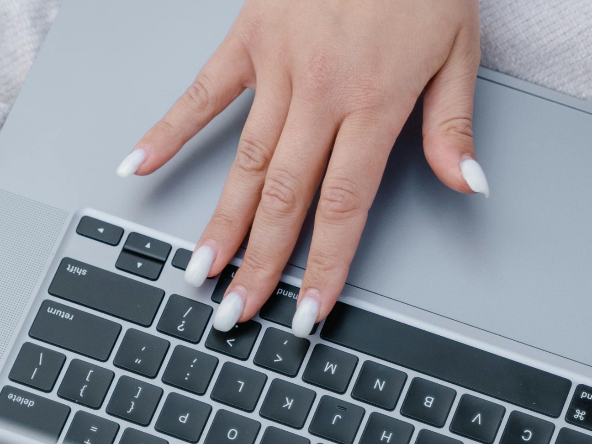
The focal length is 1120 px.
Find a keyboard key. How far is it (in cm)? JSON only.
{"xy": [446, 359], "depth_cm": 39.5}
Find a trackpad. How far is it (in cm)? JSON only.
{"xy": [541, 230], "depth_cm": 41.0}
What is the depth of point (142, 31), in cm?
42.7
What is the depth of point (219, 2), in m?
0.436
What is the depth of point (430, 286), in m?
0.404
